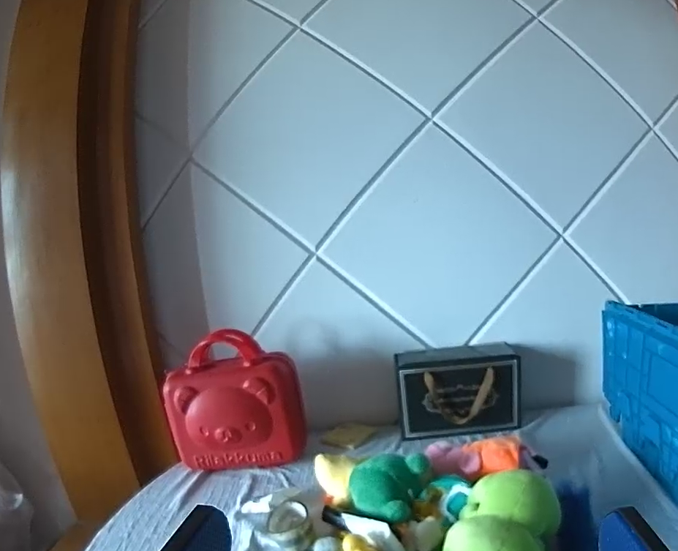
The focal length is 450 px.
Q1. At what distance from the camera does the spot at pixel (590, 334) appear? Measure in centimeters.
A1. 102

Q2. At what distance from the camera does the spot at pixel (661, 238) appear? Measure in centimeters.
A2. 98

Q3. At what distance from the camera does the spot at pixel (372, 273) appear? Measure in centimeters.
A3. 108

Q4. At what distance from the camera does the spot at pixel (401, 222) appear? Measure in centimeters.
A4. 106

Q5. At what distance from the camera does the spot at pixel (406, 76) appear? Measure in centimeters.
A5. 103

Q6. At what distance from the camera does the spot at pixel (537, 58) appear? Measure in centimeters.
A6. 98

